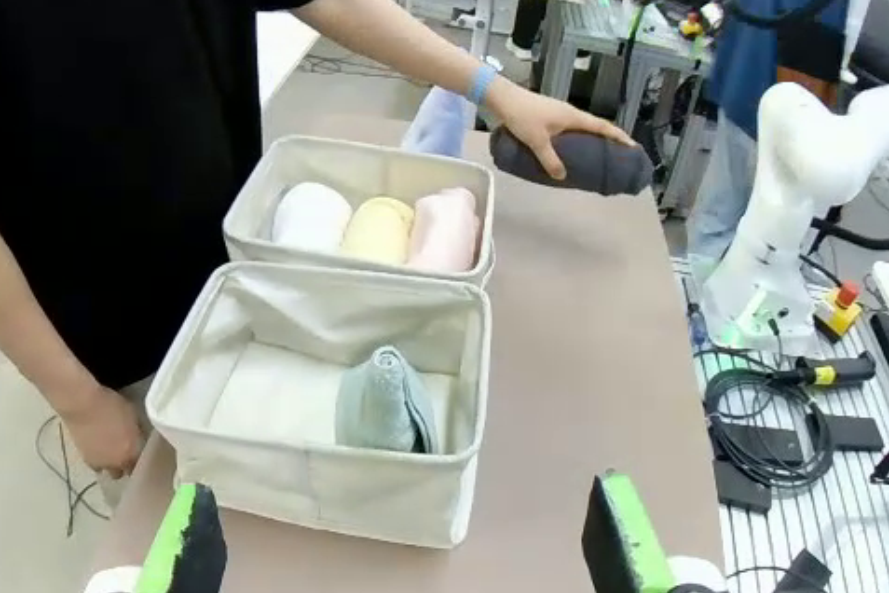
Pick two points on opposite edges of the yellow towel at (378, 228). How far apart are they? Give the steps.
Real size: about 7.4 cm
Edges: (349, 223), (408, 234)
Apparent size = sqrt((408 - 349)^2 + (234 - 223)^2) = 60 px
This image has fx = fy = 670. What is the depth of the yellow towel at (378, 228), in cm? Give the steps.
Depth = focal length * real size / apparent size = 670 * 7.4 / 60 = 82.6 cm
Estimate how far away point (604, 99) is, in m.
2.739
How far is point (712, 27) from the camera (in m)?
2.116
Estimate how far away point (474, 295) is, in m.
0.654
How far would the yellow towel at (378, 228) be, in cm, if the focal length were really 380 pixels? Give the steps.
Depth = focal length * real size / apparent size = 380 * 7.4 / 60 = 46.9 cm
